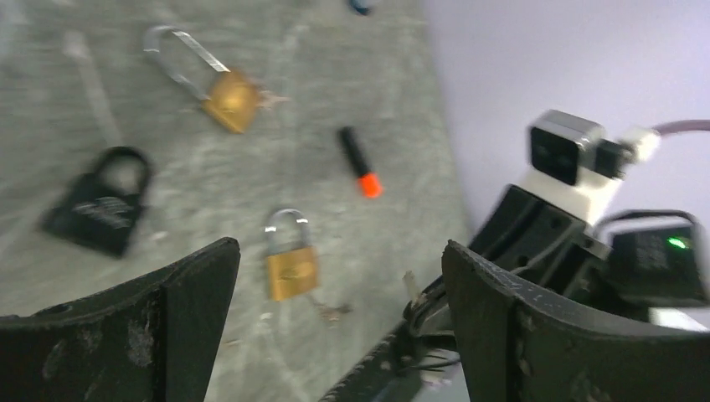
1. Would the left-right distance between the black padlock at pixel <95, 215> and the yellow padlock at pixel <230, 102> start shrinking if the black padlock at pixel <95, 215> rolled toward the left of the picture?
no
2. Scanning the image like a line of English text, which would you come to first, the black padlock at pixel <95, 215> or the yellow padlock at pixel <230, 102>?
the black padlock
